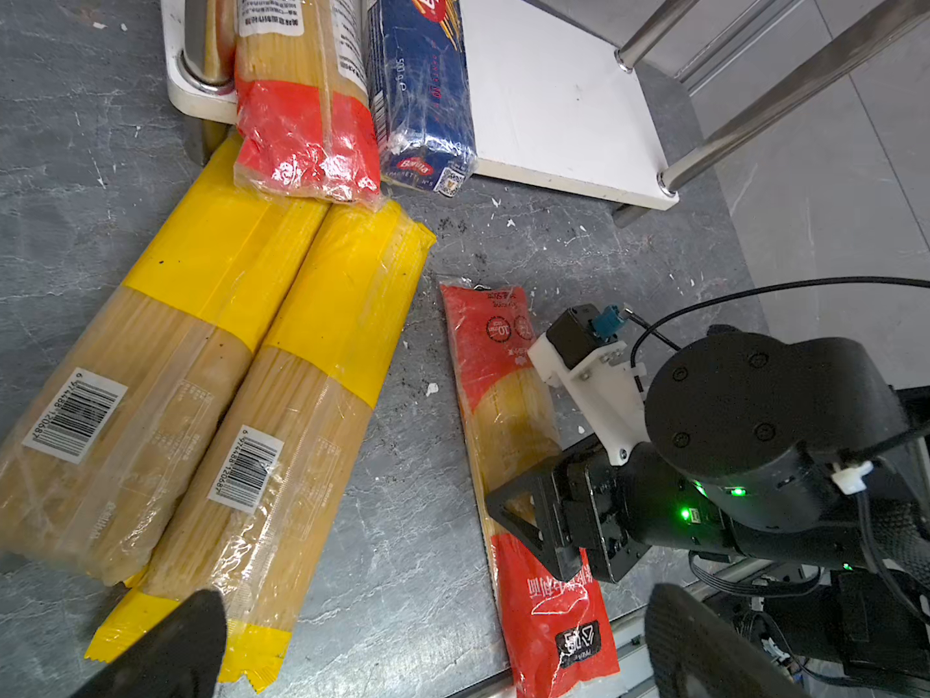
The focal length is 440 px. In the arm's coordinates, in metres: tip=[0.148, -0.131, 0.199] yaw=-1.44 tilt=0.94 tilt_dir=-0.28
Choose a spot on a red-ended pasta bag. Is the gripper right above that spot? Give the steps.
Red-ended pasta bag: at (516, 431)
Where the gripper would land: (281, 579)
Error right in the picture ≈ 0.157 m
Error up in the picture ≈ 0.090 m
Picture right, in the arm's axes = (cos(yaw), sin(yaw)) = (cos(-1.44), sin(-1.44)) = (0.130, -0.991)
Picture up, in the arm's axes = (-sin(yaw), cos(yaw)) = (0.991, 0.130)
Move = error right × picture right + error up × picture up = 0.157 × (0.130, -0.991) + 0.090 × (0.991, 0.130) = (0.110, -0.144) m
New position = tip + move = (0.148, -0.131) + (0.110, -0.144) = (0.258, -0.275) m
Distance to move = √(0.110² + (-0.144)²) = 0.181 m
Lined up (within 0.02 m)? 0.181 ≥ 0.02, so no
